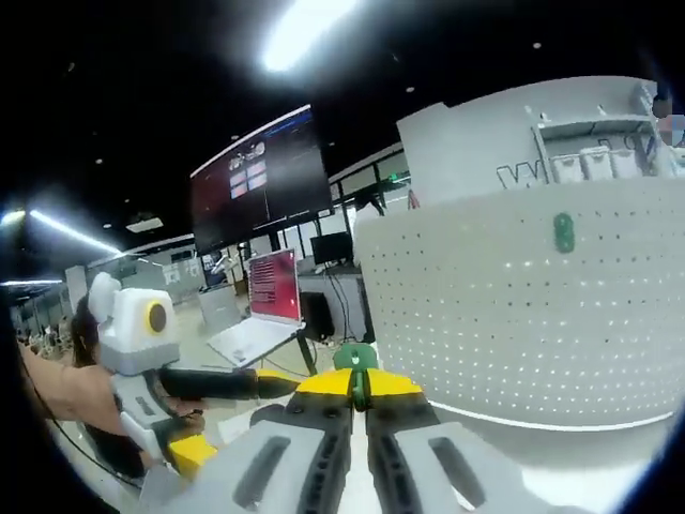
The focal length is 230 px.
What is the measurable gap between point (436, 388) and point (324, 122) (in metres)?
3.20

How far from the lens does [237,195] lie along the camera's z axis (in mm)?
653

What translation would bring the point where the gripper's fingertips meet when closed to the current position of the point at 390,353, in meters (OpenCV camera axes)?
(0.058, 0.130, 0.306)

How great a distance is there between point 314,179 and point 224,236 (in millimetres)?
391

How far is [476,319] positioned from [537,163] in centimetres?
260.3

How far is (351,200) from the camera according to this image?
4.85 meters

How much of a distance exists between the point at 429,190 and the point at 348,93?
1595 millimetres

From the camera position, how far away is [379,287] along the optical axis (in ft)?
1.36

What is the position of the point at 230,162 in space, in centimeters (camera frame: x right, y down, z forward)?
(-43.5, -35.1, 64.3)

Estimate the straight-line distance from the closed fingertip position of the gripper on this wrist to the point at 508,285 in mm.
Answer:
215

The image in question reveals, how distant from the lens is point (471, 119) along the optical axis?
2105 millimetres

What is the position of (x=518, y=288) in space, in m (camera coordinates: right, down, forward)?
(0.204, 0.032, 0.230)

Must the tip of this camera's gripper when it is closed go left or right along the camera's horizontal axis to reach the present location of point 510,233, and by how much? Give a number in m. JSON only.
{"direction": "right", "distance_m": 0.174}

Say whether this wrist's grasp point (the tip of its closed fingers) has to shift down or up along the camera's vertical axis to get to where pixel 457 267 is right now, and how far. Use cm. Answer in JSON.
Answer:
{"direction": "up", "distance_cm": 5.0}

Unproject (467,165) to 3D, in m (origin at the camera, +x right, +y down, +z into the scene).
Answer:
(1.352, -1.189, 2.338)

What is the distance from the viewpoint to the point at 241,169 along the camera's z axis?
635mm

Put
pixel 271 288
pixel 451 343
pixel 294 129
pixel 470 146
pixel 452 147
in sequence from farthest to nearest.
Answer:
pixel 452 147
pixel 470 146
pixel 271 288
pixel 294 129
pixel 451 343

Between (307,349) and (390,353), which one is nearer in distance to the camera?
(390,353)

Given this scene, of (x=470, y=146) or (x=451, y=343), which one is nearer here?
(x=451, y=343)

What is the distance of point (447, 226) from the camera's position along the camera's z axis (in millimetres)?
289

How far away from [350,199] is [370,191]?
65.3cm

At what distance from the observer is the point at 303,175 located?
1.902ft

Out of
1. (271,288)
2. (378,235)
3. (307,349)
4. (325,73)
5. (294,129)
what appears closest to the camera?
(378,235)

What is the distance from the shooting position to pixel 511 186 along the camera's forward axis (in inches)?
80.22

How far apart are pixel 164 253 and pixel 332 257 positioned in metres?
5.14

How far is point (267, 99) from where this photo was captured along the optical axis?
1882 mm

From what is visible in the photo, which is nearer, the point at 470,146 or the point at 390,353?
the point at 390,353
